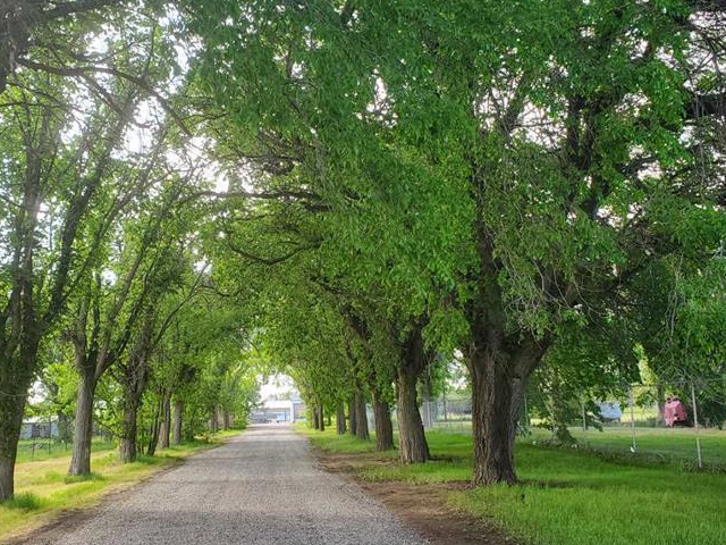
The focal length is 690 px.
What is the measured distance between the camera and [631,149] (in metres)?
10.8

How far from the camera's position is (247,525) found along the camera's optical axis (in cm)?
1010

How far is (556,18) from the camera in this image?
8656mm

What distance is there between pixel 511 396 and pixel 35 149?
33.1 feet

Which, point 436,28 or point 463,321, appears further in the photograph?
point 463,321

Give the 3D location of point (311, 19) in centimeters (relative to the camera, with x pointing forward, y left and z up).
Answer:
(618, 47, 227)

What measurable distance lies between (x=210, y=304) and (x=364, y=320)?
323 inches

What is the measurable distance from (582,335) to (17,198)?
11391 mm

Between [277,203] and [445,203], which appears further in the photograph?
[277,203]

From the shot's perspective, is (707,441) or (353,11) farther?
(707,441)

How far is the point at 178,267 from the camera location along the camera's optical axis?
19097mm

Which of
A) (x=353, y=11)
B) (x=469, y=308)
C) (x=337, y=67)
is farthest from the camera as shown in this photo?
(x=469, y=308)

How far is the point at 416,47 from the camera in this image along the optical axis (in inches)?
268

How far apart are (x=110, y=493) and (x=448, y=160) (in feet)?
36.3

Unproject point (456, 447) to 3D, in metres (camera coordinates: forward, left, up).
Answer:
(26.84, -3.56, -6.76)

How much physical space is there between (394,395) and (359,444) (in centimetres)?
799

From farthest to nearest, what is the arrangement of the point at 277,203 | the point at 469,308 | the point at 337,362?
1. the point at 337,362
2. the point at 277,203
3. the point at 469,308

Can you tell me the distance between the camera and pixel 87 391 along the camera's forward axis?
60.5 ft

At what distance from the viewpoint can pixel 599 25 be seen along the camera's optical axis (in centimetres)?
928

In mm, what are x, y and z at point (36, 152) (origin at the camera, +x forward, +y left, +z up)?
(12206, 6018, 2212)

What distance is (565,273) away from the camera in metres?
10.2

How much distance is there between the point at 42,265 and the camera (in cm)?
1368

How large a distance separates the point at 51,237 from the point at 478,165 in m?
9.15
